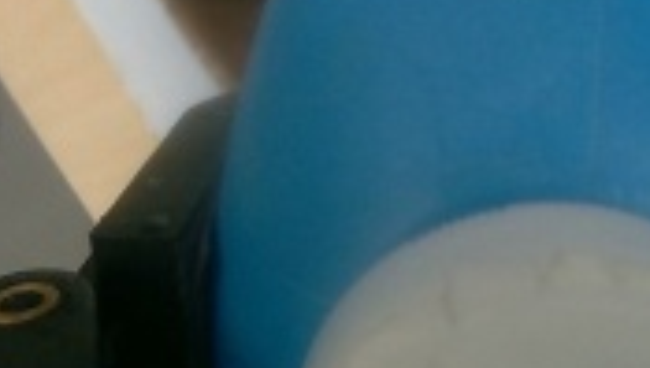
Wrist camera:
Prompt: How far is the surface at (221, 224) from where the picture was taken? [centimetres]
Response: 8.5 cm

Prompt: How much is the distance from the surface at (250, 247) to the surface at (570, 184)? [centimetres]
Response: 3.1 cm

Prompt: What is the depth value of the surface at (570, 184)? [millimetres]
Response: 68 mm

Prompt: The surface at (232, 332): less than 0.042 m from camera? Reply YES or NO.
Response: NO

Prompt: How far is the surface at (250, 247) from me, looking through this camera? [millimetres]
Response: 81 mm

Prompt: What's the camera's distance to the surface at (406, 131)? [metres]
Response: 0.073 m

